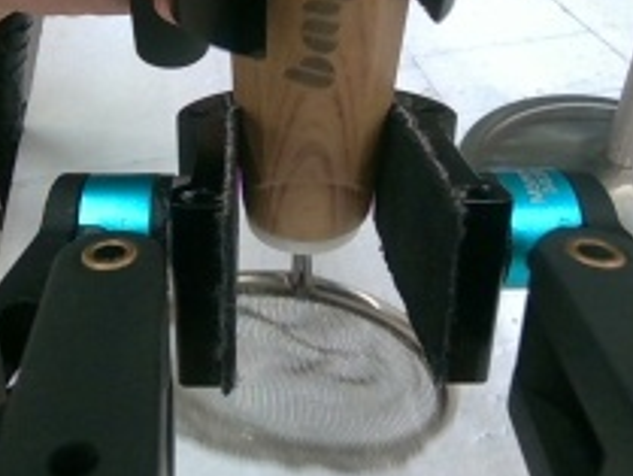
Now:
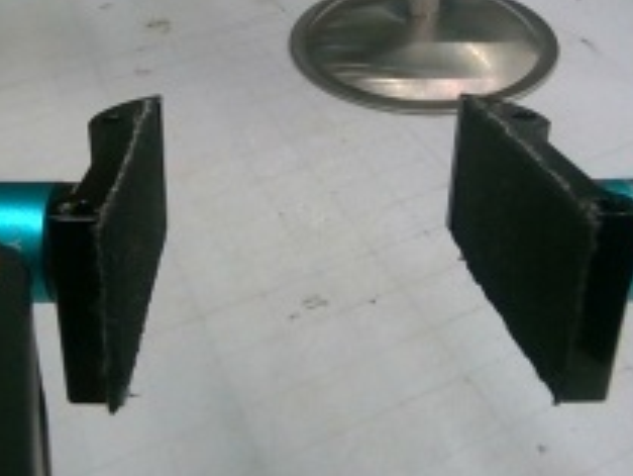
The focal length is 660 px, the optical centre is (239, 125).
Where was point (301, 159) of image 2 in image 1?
hidden
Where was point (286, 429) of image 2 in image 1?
out of view
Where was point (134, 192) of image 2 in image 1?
on the gripper
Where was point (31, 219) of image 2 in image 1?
on the gripper
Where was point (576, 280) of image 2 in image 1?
on the gripper
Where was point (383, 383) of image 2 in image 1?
out of view
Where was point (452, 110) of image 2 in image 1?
out of view
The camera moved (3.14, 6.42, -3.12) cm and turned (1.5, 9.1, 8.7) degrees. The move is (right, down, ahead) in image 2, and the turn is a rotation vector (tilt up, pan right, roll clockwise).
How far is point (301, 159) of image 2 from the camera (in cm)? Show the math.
Match in image 1: hidden, so can't triangulate
Estimated depth: about 30.3 cm
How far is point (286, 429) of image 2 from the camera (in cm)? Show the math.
Match in image 1: out of view, so can't triangulate
Estimated depth: about 19.9 cm
